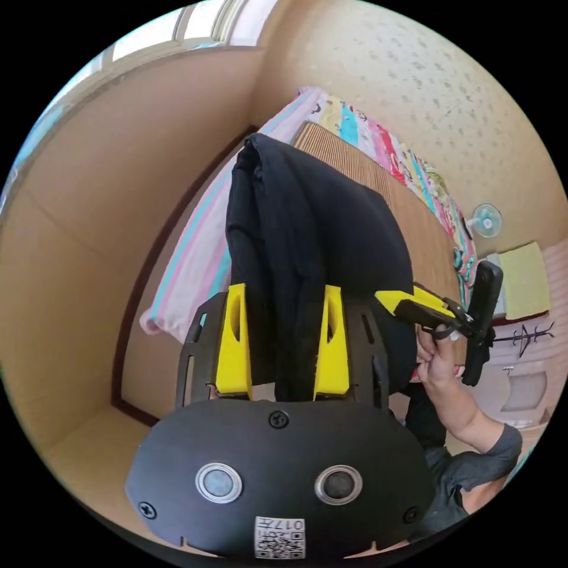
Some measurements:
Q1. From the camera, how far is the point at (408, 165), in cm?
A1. Maybe 85.7cm.

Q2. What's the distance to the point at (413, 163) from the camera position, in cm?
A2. Depth: 91.2cm.

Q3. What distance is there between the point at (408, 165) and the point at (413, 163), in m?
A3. It's about 0.181m.

